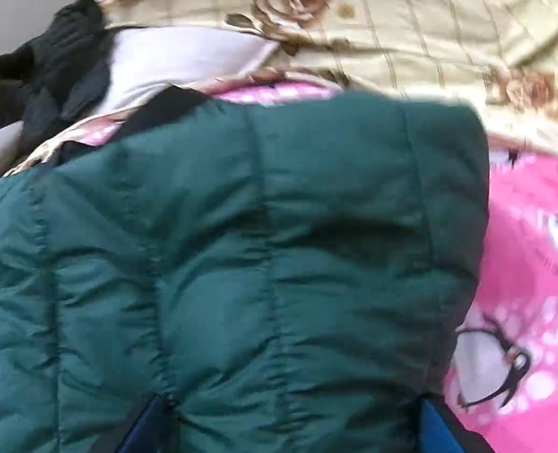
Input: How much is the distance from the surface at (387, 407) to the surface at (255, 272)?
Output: It comes to 5.7 cm.
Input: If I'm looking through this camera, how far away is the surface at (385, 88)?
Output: Approximately 63.4 cm.
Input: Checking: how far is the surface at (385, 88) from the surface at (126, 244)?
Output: My estimate is 66.5 cm.
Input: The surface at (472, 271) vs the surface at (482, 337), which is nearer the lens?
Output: Going with the surface at (472, 271).
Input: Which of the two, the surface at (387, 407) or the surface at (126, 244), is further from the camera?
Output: the surface at (126, 244)
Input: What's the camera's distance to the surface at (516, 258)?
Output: Its depth is about 16.0 cm.
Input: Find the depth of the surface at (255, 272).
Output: Maybe 9.5 cm.
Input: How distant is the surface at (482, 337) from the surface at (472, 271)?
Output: roughly 6.8 cm
